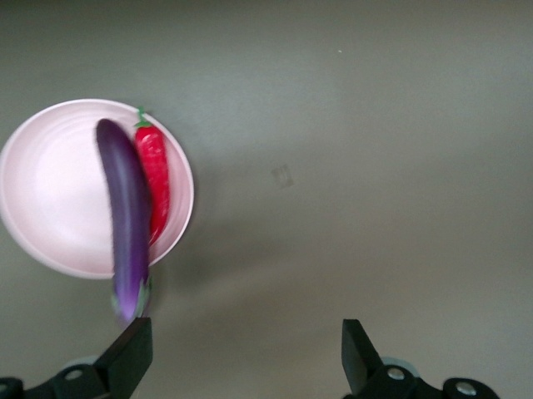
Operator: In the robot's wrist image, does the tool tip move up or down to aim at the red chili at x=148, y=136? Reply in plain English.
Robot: Head up to aim at the red chili at x=148, y=136.
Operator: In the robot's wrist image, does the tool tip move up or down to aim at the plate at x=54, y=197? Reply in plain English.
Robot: Head up to aim at the plate at x=54, y=197.
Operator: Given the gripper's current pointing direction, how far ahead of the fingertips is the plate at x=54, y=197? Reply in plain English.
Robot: 20.7 cm from the fingertips.
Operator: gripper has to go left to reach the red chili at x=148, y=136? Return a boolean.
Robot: True
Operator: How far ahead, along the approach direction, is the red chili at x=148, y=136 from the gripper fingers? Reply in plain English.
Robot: Approximately 19.3 cm.
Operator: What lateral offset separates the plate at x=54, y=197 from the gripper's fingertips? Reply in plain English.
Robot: Just about 23.5 cm left.
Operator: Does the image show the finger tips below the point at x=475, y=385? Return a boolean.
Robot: False.
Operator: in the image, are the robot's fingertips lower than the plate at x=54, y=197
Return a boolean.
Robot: True.
